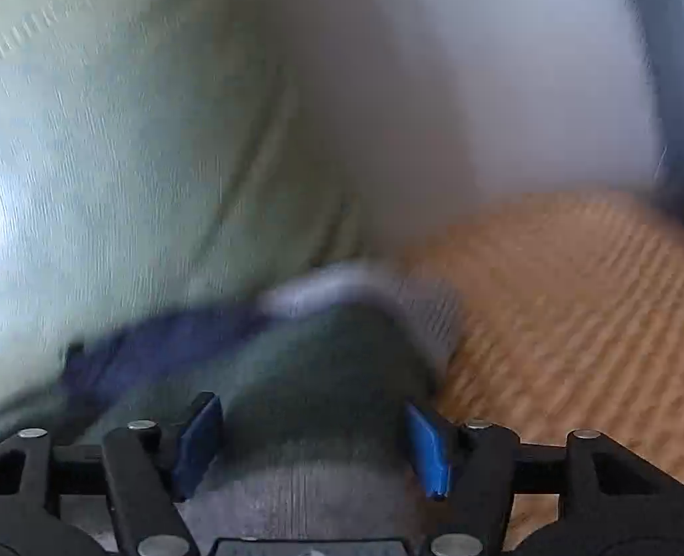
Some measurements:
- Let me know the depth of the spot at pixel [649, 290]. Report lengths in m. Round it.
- 0.21 meters
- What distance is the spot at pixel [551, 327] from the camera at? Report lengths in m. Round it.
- 0.22 meters
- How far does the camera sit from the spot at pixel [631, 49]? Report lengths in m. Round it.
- 0.32 meters
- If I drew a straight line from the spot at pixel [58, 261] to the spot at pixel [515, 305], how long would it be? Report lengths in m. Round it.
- 0.26 meters
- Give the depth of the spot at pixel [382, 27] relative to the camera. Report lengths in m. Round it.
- 0.36 meters
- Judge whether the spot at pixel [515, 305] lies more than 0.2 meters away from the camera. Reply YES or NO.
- YES
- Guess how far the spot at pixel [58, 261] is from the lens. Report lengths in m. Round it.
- 0.27 meters
